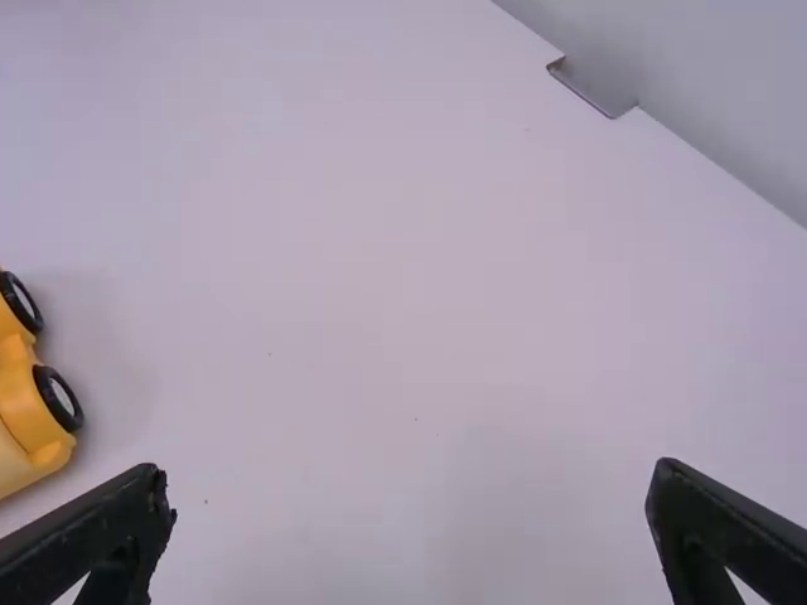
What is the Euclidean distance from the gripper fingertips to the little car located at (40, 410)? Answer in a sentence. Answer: The little car located at (40, 410) sits 14.0 centimeters from the gripper's fingertips.
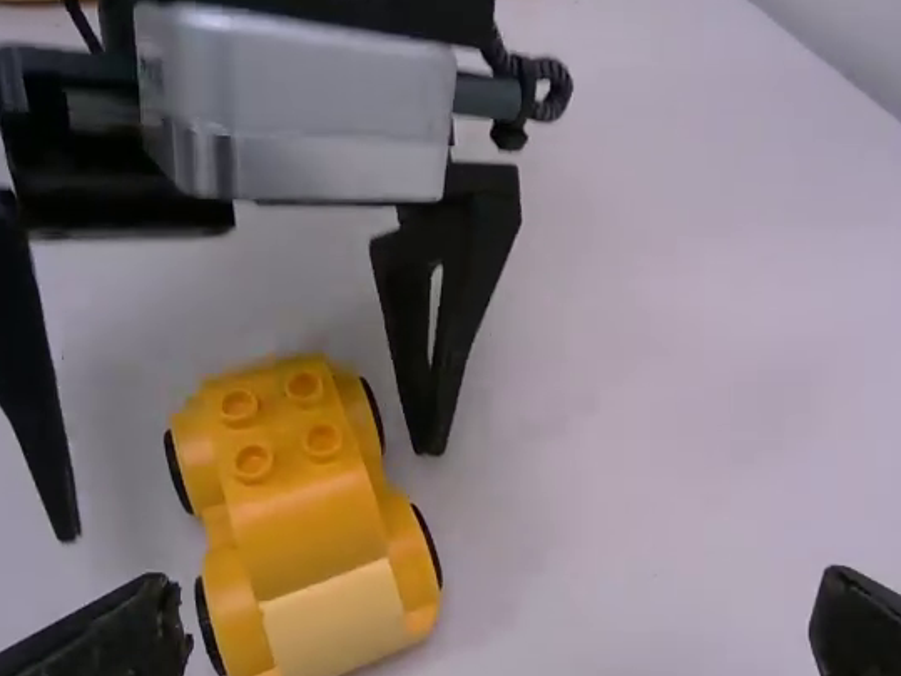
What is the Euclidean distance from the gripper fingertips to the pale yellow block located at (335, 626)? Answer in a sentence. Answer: The pale yellow block located at (335, 626) sits 7.8 centimeters from the gripper's fingertips.
